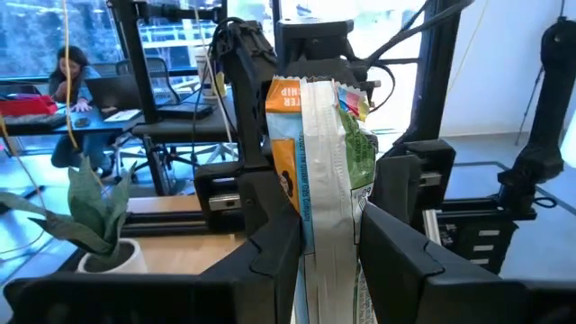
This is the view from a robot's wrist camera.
### Which is closer: the surface at (42, 270), the surface at (562, 268)? Return JSON.
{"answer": "surface at (42, 270)"}

### How far away does the surface at (292, 91) sit from the point where this was shot in meters? Return JSON.
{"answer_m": 0.11}

### Work out how far the surface at (482, 89) is from the camera's viewpoint. (Unit: meters) Return JSON.
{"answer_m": 2.93}

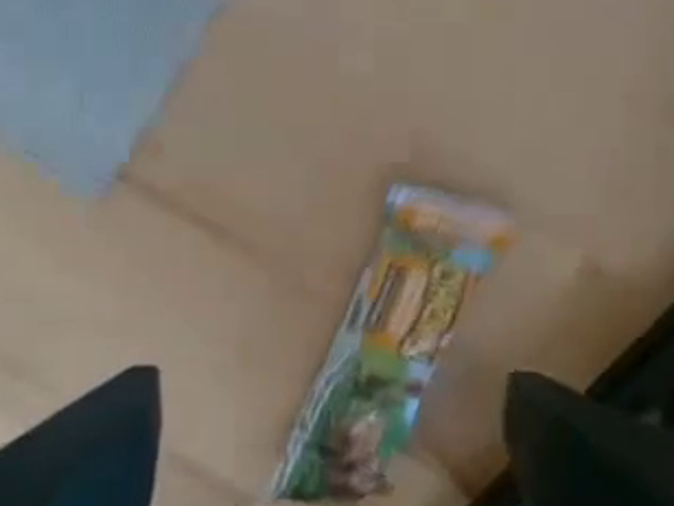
### Which is closer: the surface at (416, 496), the surface at (392, 196)? Return JSON.
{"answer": "surface at (392, 196)"}

### How far away does the surface at (1, 399) sit from the point where this was shot in meters? Return JSON.
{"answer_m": 0.25}

### Work out how far the surface at (9, 209) is from the camera's viewpoint. (Unit: meters) Return JSON.
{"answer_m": 0.22}

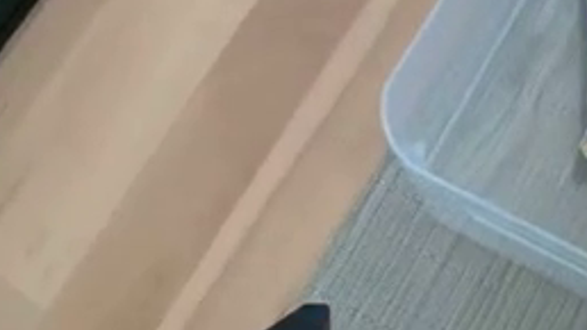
### Which is closer: the surface at (205, 253), the surface at (476, 226)? Return JSON.
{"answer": "surface at (476, 226)"}

### How far away does the surface at (451, 83) sit from the point where this was shot in meters? Return JSON.
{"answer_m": 0.33}

### Work out how far the surface at (572, 210) is from the camera's viewpoint. (Unit: meters) Return JSON.
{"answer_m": 0.30}

